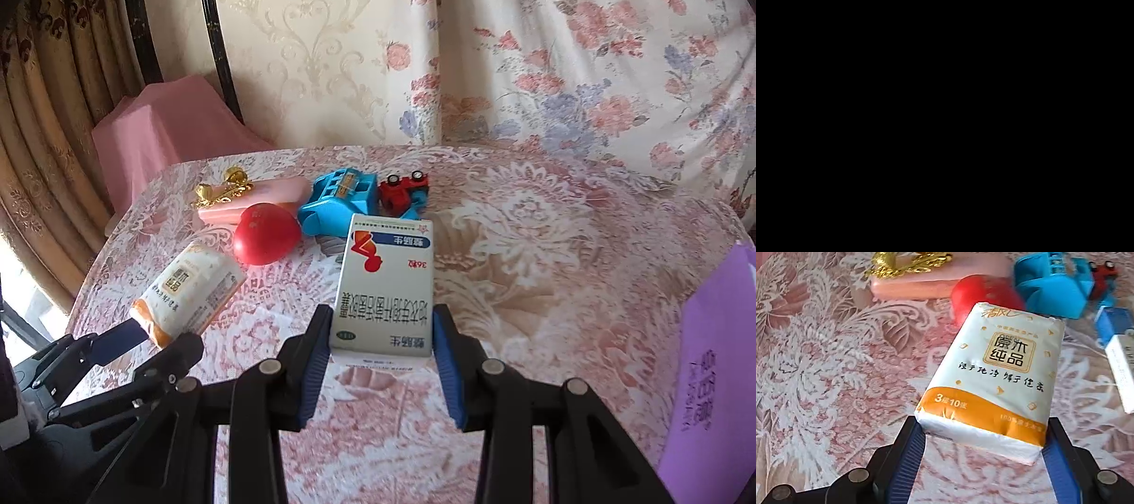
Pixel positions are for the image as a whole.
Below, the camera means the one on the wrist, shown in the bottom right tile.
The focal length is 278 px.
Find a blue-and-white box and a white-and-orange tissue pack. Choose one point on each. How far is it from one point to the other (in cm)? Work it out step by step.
Blue-and-white box: pixel (1130, 356), depth ≈ 22.5 cm
White-and-orange tissue pack: pixel (993, 376), depth ≈ 11.2 cm
Offset in the image plane ≈ 13.0 cm
Depth offset = 22.5 − 11.2 = 11.3 cm
Straight-line distance = √(offset in the image plane² + depth offset²) = √(13.0² + 11.3²) = 17.2 cm
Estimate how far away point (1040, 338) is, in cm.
12.8
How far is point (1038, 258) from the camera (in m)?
0.276
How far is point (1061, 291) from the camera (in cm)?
25.4
